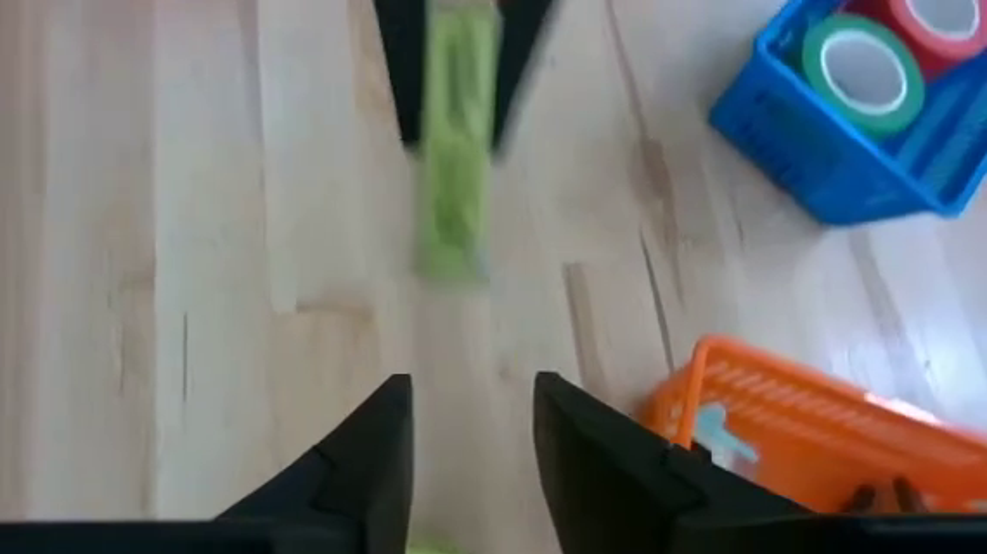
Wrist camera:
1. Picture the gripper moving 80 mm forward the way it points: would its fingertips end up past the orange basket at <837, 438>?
no
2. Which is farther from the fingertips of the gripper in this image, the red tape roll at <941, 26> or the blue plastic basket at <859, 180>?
the red tape roll
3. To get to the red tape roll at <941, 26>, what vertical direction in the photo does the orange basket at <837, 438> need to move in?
up
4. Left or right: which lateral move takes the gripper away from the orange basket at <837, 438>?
left
